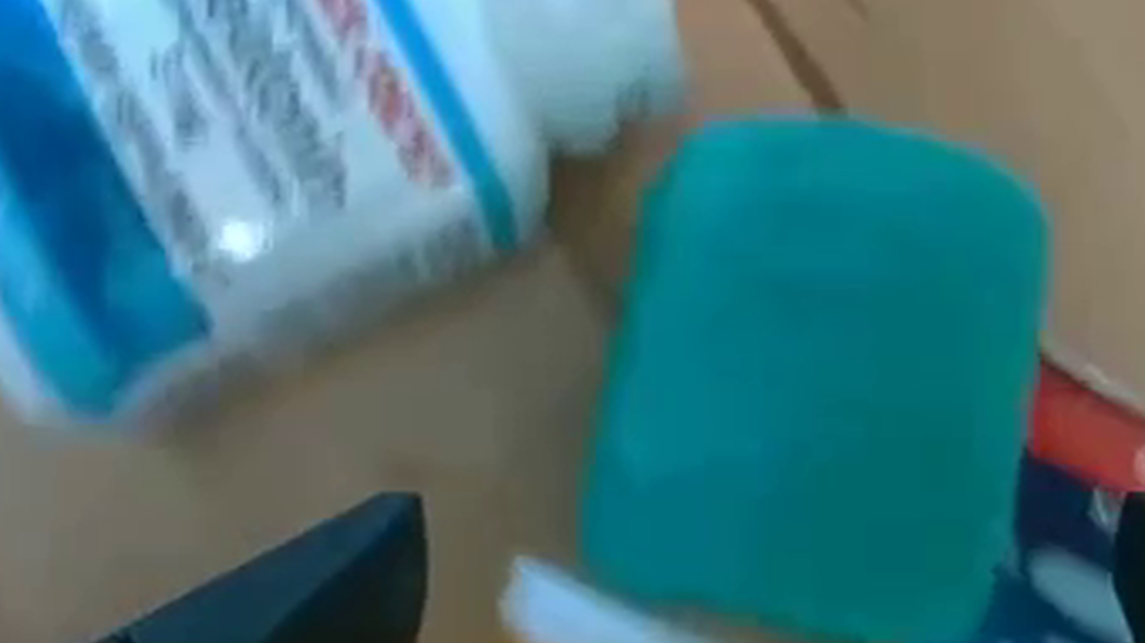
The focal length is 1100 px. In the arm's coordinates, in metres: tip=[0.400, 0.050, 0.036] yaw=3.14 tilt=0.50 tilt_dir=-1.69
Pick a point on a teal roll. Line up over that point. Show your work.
Teal roll: pixel (813, 392)
Where the gripper would land: (789, 557)
Gap right in the image ~ 0.003 m
Gap up in the image ~ 0.018 m
Image right, in the arm's axes = (cos(yaw), sin(yaw)) = (cos(3.14), sin(3.14)) = (-1.000, 0.002)
Image up, in the arm's axes = (-sin(yaw), cos(yaw)) = (-0.002, -1.000)
Move = gap right * image right + gap up * image up = 0.003 * (-1.000, 0.002) + 0.018 * (-0.002, -1.000) = (-0.003, -0.018) m
Target = tip + move = (0.400, 0.050) + (-0.003, -0.018) = (0.397, 0.032) m
Distance to move = sqrt((-0.003)**2 + (-0.018)**2) = 0.018 m
Lined up before moving (within 0.02 m)? 0.018 < 0.02, so yes
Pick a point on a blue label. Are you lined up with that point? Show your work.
Blue label: pixel (227, 102)
Where the gripper would land: (789, 557)
Gap right in the image ~ -0.061 m
Gap up in the image ~ 0.048 m
Image right, in the arm's axes = (cos(yaw), sin(yaw)) = (cos(3.14), sin(3.14)) = (-1.000, 0.002)
Image up, in the arm's axes = (-sin(yaw), cos(yaw)) = (-0.002, -1.000)
Move = gap right * image right + gap up * image up = -0.061 * (-1.000, 0.002) + 0.048 * (-0.002, -1.000) = (0.061, -0.048) m
Target = tip + move = (0.400, 0.050) + (0.061, -0.048) = (0.461, 0.002) m
Distance to move = sqrt(0.061**2 + (-0.048)**2) = 0.078 m
Lined up (within 0.02 m)? 0.078 >= 0.02, so no
